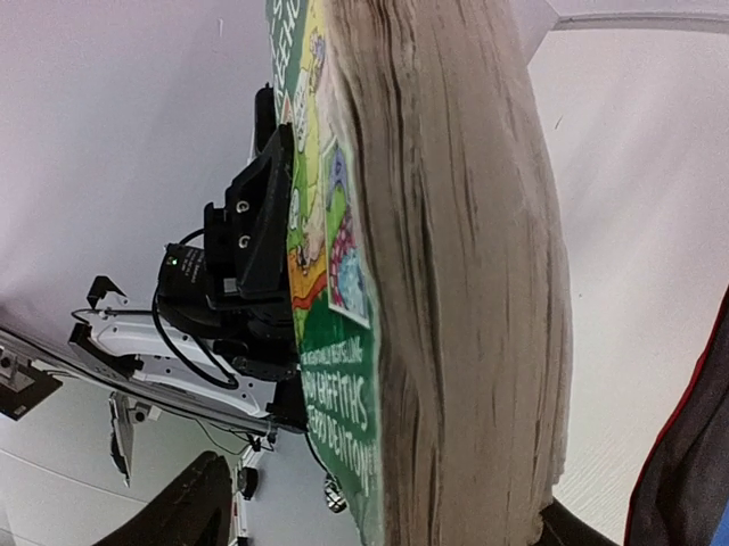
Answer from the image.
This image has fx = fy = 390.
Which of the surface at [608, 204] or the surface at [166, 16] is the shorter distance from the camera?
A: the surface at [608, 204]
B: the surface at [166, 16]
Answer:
A
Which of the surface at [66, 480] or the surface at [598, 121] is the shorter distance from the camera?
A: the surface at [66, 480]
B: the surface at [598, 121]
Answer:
B
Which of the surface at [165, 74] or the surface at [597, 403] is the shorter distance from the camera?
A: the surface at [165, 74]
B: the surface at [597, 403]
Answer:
B
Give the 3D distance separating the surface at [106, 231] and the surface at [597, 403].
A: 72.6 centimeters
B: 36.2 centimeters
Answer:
A
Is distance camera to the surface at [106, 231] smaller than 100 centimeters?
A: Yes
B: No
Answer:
A
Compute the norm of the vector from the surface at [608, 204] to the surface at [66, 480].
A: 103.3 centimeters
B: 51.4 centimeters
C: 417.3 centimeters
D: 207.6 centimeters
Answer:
D
